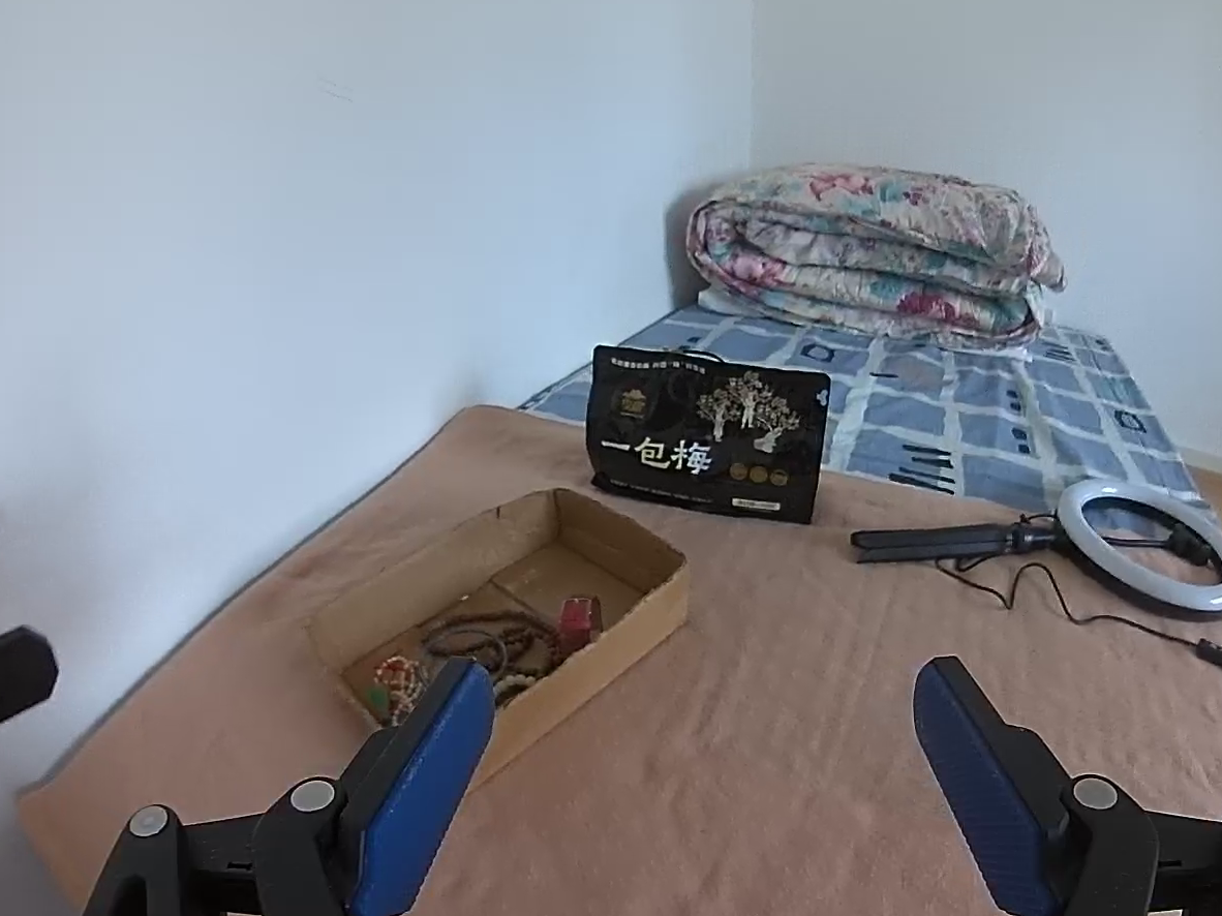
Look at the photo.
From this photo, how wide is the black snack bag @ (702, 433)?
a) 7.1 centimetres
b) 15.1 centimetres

b)

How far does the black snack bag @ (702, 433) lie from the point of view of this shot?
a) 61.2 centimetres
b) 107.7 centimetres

a)

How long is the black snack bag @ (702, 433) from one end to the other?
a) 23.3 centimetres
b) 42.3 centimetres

a)

